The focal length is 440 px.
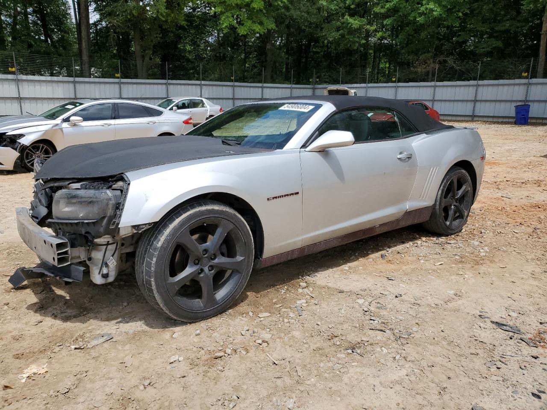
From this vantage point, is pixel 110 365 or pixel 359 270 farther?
pixel 359 270

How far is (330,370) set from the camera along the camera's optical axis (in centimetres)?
253

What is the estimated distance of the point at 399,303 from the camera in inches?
134

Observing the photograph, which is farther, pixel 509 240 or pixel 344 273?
pixel 509 240

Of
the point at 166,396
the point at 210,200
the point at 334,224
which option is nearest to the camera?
the point at 166,396

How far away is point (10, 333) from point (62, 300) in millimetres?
484

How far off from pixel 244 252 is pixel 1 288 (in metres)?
2.07

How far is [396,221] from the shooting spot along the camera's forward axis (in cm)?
429

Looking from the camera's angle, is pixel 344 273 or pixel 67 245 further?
pixel 344 273

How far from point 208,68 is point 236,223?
25.5 meters

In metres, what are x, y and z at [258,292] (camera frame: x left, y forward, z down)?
(0.12, 3.56, 0.71)

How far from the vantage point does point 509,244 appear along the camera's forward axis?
481 centimetres

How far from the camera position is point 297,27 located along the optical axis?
3659 cm

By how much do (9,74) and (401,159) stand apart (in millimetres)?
20277

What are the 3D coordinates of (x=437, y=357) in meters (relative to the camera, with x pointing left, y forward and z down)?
(-1.00, 2.68, 0.93)

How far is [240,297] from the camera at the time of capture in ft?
11.3

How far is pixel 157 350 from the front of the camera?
2709mm

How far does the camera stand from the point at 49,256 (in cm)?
271

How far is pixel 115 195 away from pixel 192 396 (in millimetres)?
1264

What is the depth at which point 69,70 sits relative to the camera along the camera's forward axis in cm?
2161

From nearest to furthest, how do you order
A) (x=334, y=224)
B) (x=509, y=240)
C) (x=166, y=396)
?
(x=166, y=396) → (x=334, y=224) → (x=509, y=240)

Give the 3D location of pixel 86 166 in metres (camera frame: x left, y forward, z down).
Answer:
(1.26, 2.97, -0.26)

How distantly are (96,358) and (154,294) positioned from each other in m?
0.49
